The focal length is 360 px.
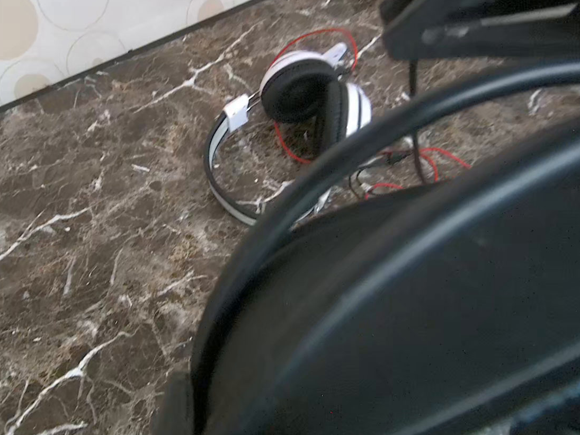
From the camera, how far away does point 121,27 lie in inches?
20.16

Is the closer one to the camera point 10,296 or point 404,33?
point 404,33

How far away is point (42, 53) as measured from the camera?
17.74 inches

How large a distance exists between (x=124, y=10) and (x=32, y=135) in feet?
0.77

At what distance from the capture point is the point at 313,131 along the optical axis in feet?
1.68

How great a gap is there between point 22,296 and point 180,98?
0.33m

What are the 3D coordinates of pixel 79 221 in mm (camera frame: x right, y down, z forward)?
(-262, 6, 400)

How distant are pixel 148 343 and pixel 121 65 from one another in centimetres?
39.7

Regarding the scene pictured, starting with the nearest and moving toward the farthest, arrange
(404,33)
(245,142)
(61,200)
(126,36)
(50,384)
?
1. (404,33)
2. (50,384)
3. (61,200)
4. (245,142)
5. (126,36)

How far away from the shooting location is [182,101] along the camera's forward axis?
19.79 inches

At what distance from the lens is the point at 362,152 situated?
0.245 feet

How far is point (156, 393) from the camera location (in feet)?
1.16

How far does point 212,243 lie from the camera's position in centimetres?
42.8

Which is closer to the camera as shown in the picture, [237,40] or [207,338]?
[207,338]

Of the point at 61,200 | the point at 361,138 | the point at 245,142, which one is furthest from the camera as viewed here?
the point at 245,142

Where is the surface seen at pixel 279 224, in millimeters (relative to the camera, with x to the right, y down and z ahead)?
(-3, 1, 76)

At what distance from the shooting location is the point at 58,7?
42.4cm

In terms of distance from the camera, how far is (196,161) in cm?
46.7

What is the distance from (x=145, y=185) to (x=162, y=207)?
0.127ft

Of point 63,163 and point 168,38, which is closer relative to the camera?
point 63,163

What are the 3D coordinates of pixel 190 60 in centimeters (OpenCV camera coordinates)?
(-16.0, -23.7, 53.9)

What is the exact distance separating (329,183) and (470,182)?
0.076ft

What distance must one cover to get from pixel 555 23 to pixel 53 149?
0.50 meters
